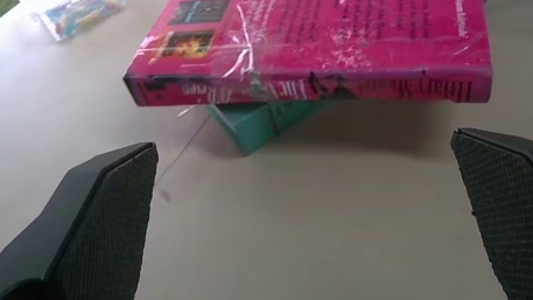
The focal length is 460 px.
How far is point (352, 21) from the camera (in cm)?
28.5
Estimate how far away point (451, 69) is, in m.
0.24
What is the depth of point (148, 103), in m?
0.31
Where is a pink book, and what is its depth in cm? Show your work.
Position in the image: (322, 15)
Edge pixels: (157, 21), (484, 17)
Span in the image = √((484 - 157)² + (21 - 17)²) = 327 px
Real span ≈ 21.7 cm
Distance from the camera = focal length × real span / span in the image = 460 × 21.7 / 327 = 30.5 cm
